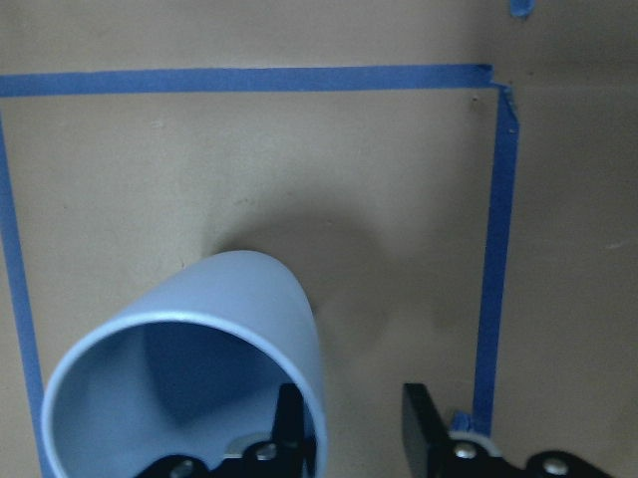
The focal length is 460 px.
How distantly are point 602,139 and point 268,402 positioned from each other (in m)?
0.180

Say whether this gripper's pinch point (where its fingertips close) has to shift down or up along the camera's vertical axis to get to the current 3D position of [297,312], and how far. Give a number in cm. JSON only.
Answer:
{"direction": "up", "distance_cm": 3.1}

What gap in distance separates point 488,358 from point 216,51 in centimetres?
19.1

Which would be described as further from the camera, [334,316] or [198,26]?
[334,316]

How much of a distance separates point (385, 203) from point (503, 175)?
0.053m

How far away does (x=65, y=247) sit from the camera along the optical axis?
0.229 meters

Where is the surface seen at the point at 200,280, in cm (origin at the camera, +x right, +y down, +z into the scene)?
(-3.9, 1.3, 14.8)

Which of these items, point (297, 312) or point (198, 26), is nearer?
point (297, 312)

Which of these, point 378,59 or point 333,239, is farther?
point 333,239

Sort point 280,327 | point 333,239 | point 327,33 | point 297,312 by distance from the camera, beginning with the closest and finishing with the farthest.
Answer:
point 280,327 → point 297,312 → point 327,33 → point 333,239

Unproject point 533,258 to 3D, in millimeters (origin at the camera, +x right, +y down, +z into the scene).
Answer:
(96, 9, 211)

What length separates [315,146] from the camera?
207 mm

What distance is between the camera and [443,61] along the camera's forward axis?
19.4 cm

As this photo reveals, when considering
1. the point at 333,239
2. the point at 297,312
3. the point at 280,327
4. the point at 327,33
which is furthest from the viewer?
the point at 333,239

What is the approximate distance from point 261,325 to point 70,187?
148 millimetres

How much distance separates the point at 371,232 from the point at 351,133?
0.150ft

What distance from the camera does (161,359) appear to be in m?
0.184

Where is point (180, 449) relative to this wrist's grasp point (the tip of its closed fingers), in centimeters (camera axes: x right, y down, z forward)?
(-6.3, 1.7, 0.4)

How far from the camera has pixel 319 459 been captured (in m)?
0.124

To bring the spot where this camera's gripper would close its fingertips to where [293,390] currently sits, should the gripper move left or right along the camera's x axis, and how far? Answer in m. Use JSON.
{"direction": "left", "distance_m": 0.021}

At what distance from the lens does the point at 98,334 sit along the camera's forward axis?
129 millimetres

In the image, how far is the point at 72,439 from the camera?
13.7cm

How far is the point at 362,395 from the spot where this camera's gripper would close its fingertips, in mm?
78

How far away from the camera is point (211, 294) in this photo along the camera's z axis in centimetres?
13.4

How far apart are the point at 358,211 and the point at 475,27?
0.298 ft

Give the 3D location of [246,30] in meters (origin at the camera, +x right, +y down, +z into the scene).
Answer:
(-0.033, -0.089, 0.198)

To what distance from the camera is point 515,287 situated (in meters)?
0.214
